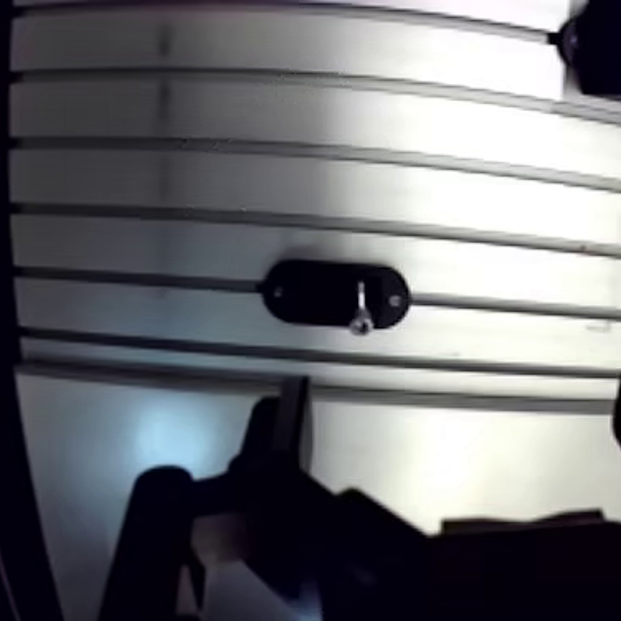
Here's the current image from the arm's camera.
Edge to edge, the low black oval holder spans 4.5 centimeters.
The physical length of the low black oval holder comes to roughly 11.0 centimeters.
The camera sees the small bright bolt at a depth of 41.5 centimeters.
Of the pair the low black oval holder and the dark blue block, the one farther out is the low black oval holder.
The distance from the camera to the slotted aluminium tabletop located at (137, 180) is 42.5 centimeters.
